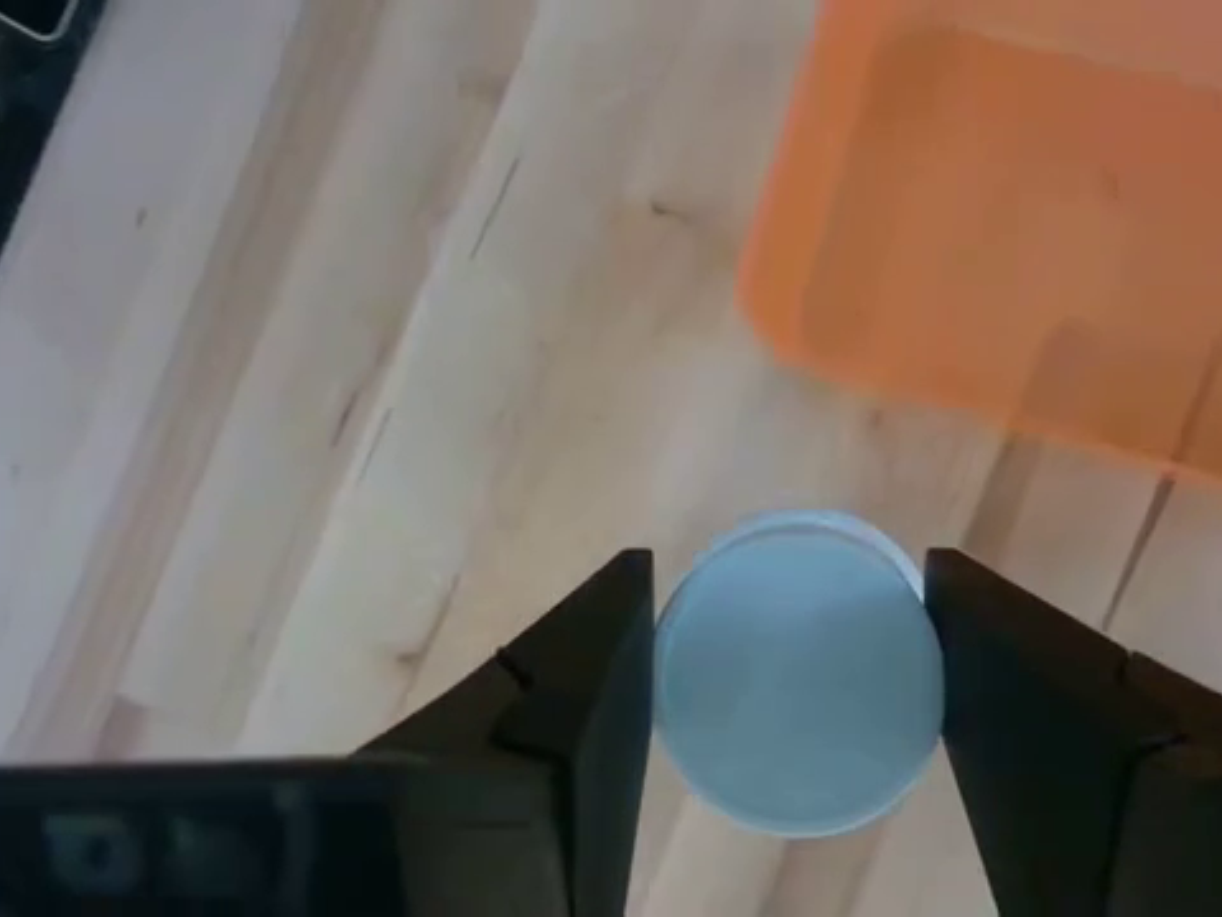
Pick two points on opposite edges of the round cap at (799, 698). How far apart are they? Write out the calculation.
True size: about 3.7 cm
Edges: (799, 510), (799, 836)
Size in the image = 836 - 510 = 326 px
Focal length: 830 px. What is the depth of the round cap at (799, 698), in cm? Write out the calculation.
Depth = focal length * true size / size in the image = 830 * 3.7 / 326 = 9.4 cm
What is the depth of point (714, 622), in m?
0.096
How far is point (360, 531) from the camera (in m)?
0.251
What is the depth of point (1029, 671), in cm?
7.5
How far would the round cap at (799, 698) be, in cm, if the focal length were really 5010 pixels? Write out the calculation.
Depth = focal length * true size / size in the image = 5010 * 3.7 / 326 = 56.9 cm
